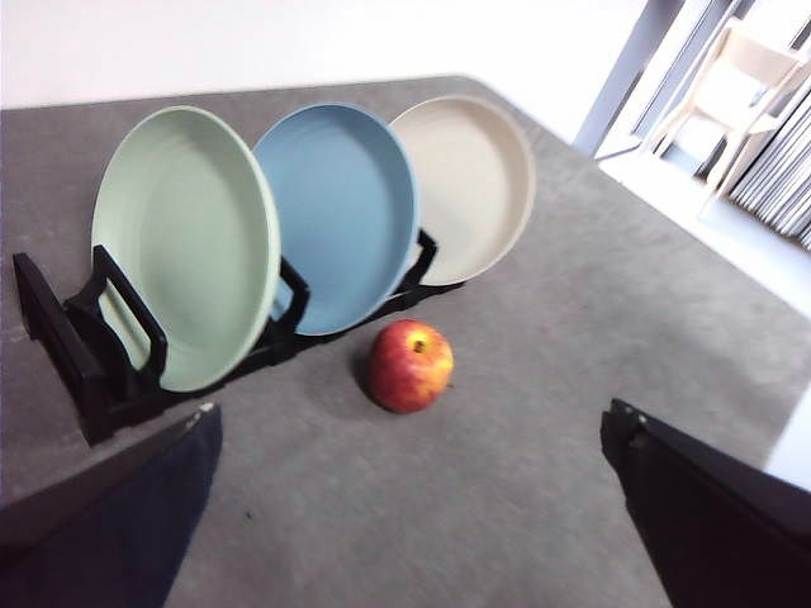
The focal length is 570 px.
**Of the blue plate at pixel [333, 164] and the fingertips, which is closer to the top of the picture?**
The blue plate at pixel [333, 164] is closer to the top edge than the fingertips.

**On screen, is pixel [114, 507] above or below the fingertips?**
Pixel [114, 507] appears below the fingertips in the image.

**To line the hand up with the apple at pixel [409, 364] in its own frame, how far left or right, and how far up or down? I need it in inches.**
The gripper should go 0.2 inches to the left and 5.3 inches down.

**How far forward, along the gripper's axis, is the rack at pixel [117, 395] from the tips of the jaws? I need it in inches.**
10.0 inches in the pointing direction.

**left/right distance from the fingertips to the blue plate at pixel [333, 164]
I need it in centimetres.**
It comes to 7.2 centimetres to the left.

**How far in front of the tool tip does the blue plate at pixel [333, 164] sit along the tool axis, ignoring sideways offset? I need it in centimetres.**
Approx. 40.8 centimetres.

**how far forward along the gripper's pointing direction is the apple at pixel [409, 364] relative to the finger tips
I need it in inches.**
11.9 inches or so.

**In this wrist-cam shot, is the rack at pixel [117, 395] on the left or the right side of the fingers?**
I'd say left.

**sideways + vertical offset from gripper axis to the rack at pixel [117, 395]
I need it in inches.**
The alignment correction needed for the rack at pixel [117, 395] in the end effector's frame is 8.4 inches to the left and 5.4 inches down.

